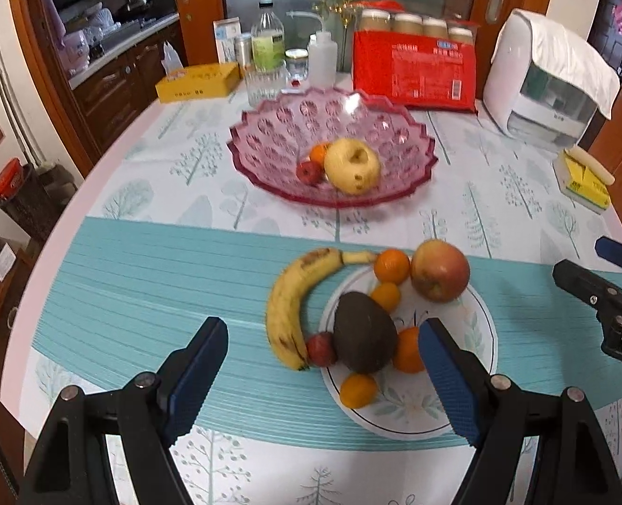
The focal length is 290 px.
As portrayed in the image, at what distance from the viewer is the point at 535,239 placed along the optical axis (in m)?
0.351

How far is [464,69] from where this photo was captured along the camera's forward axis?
0.450m

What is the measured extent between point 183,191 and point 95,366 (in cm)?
27.1

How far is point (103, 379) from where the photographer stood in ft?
0.799

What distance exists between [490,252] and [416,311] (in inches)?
5.80

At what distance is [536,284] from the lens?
0.310 m

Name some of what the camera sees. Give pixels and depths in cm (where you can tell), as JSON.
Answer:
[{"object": "red apple", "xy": [440, 271], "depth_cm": 26.1}, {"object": "pink glass bowl", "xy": [274, 138]}, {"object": "yellow box", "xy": [199, 82], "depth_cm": 51.8}, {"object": "white plate", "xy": [425, 407], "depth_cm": 24.1}, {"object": "yellow sponge pack", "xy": [583, 178]}, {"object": "banana", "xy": [291, 304], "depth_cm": 27.2}]

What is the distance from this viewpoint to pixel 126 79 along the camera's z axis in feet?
3.689

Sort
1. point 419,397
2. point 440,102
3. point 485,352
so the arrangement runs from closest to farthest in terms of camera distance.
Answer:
1. point 419,397
2. point 485,352
3. point 440,102

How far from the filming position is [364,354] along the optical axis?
22.9 centimetres

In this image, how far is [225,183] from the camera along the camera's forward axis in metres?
0.398

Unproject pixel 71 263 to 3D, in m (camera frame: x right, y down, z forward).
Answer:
(-0.358, 0.019, 0.323)

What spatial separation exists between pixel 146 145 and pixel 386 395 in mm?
559

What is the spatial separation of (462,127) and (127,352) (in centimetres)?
67.8

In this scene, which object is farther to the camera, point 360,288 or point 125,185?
point 125,185

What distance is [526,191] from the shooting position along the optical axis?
406mm

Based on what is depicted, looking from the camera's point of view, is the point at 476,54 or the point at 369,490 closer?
the point at 369,490

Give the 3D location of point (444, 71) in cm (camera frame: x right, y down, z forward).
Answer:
(26.6, -36.2, 45.1)
